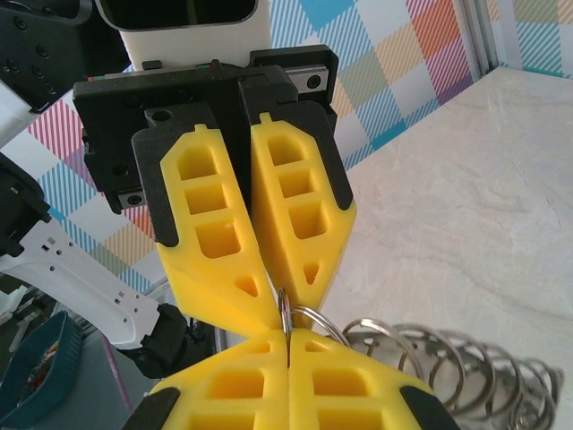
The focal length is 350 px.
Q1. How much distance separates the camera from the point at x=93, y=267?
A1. approximately 434 millimetres

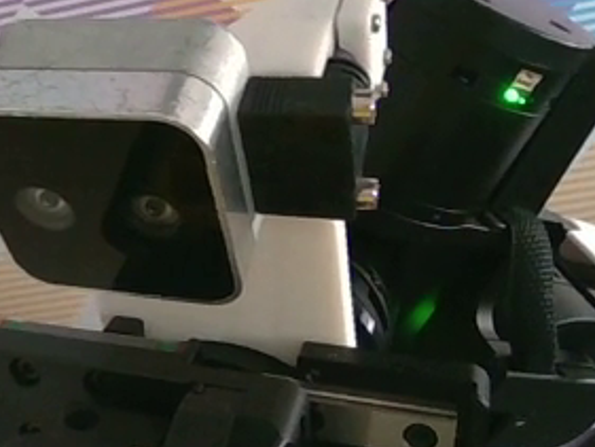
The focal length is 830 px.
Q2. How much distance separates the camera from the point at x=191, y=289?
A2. approximately 133 millimetres

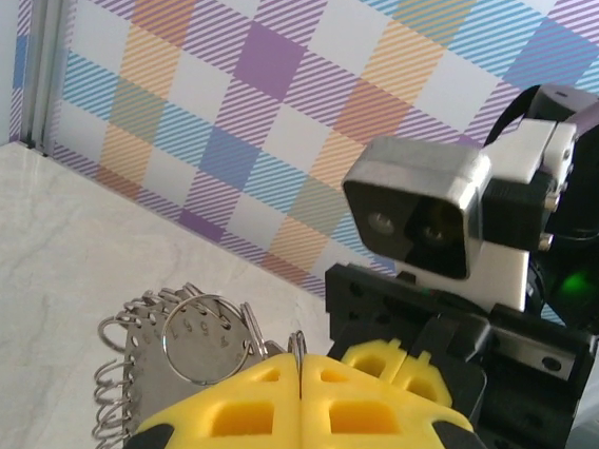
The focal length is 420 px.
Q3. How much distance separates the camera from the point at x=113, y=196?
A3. approximately 689 millimetres

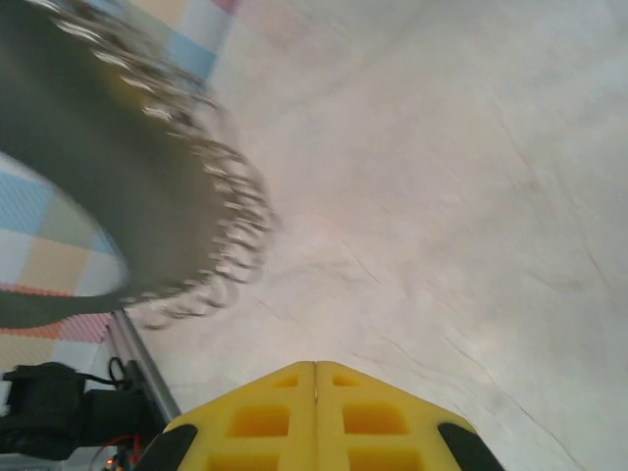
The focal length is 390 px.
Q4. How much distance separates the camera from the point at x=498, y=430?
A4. approximately 173 millimetres

